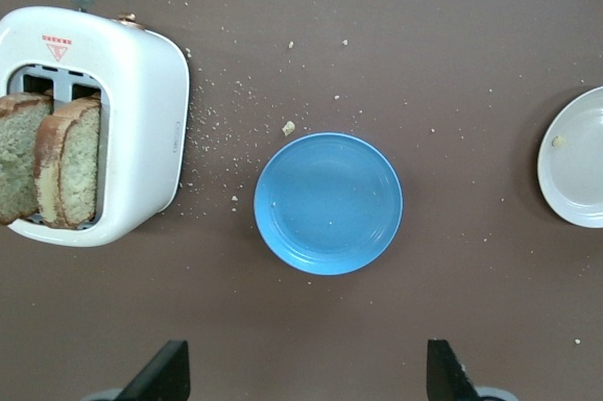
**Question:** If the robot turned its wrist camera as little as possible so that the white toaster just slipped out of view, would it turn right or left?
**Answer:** Right

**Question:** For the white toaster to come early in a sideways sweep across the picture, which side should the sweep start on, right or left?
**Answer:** Left

